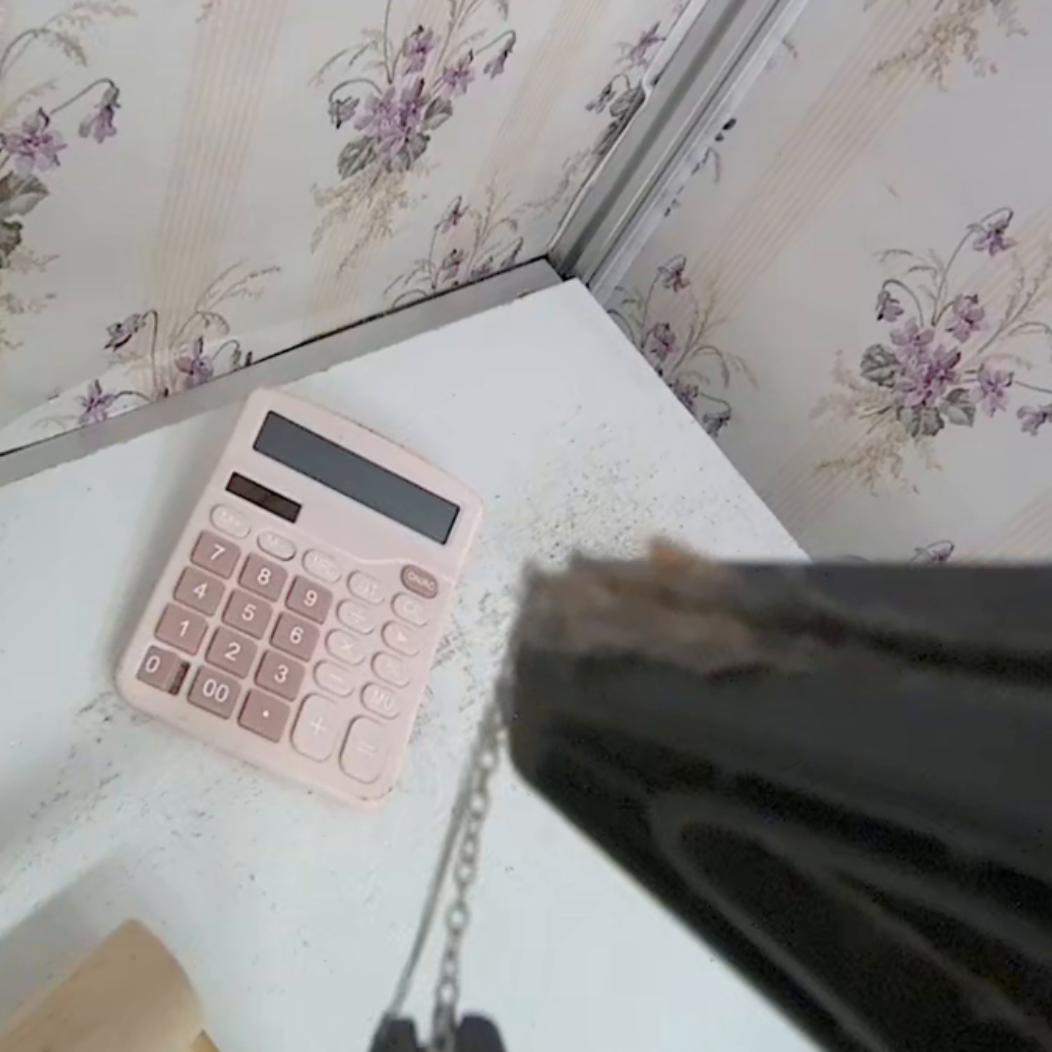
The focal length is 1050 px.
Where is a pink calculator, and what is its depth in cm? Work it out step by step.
Location: (298, 607)
Endpoints: (241, 756), (385, 440)
Span in pixels = √((385 − 241)² + (756 − 440)²) = 347 px
Real span ≈ 14.5 cm
Distance from the camera = focal length × real span ÷ span in pixels = 1050 × 14.5 ÷ 347 = 43.9 cm
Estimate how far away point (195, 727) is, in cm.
40.8
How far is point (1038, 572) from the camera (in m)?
0.066
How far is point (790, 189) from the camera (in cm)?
62.9
